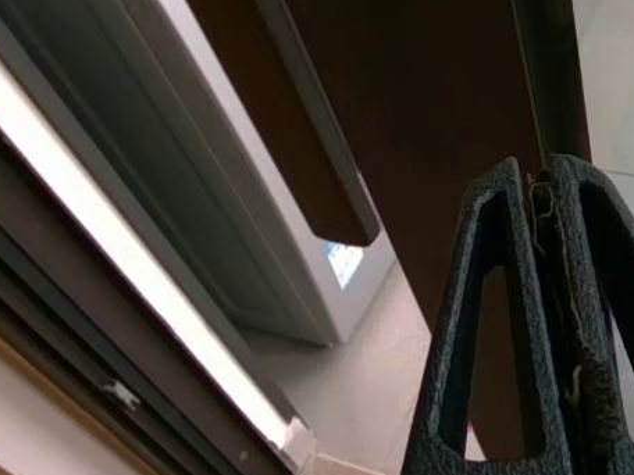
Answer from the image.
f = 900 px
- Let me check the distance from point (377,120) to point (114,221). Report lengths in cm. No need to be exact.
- 63 cm
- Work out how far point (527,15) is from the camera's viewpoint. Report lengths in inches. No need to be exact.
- 10 in
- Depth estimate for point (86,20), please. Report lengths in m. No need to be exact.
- 0.97 m
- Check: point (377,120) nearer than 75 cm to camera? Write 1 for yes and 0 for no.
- 1
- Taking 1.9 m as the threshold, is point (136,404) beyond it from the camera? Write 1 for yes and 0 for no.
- 0
